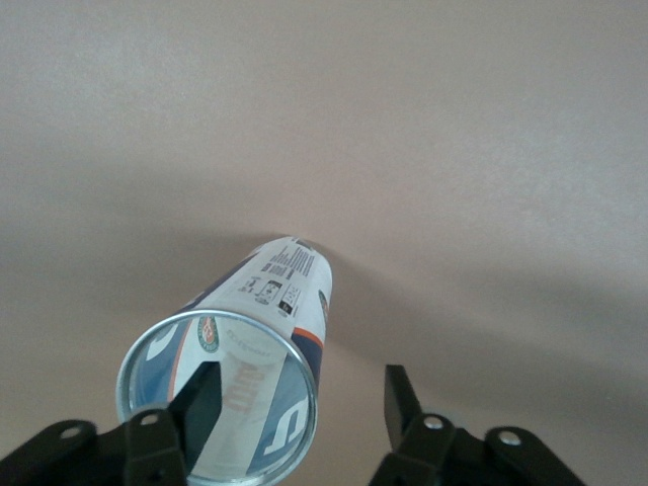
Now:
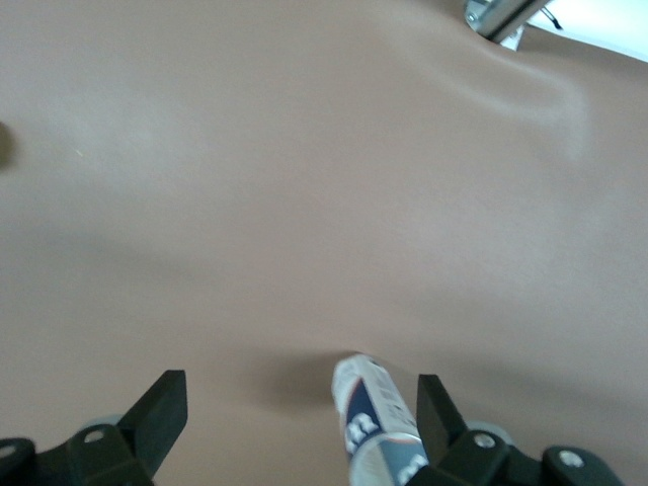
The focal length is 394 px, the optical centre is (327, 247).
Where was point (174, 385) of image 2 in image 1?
on the gripper
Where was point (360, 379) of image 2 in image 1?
[257, 253]
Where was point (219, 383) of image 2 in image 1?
[88, 280]
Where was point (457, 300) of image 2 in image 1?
[452, 150]
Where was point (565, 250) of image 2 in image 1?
out of view
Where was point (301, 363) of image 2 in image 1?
[203, 253]
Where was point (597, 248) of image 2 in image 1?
out of view
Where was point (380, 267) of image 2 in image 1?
[320, 95]
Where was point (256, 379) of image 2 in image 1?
[140, 275]
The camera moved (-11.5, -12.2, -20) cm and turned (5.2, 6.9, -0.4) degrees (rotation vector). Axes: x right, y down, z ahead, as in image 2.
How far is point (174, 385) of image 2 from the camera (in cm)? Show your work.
In image 1: it moves with the camera, so can't triangulate
Depth ≈ 13.8 cm
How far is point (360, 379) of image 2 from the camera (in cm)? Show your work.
In image 1: (257, 253)
Lens distortion: small
Corrected for the turn = (257, 253) rotated by (-5.2, -6.9, 0.4) degrees = (206, 289)
Parallax in x = 206 − 360 = -154 px
Pixels from centre = 206 − 327 = -121 px
Depth = (focal length × move right − pixels from centre × move ahead) ÷ parallax = (394 × (-11.5) − (-121) × (-20)) ÷ (-154) = (-4531 − 2420) ÷ (-154) = -6951 ÷ (-154) = 45.1 cm
